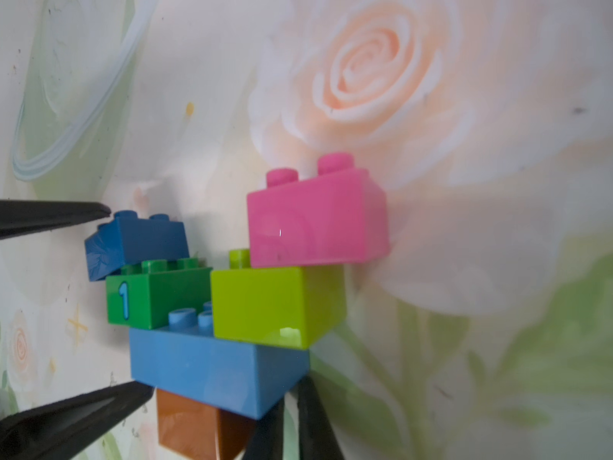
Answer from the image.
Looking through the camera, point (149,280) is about 9.4 cm away.
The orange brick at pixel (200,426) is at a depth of 7.9 cm.
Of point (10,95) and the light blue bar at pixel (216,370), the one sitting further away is point (10,95).
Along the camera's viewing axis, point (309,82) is 10.0 cm out.
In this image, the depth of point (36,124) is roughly 22.6 cm.
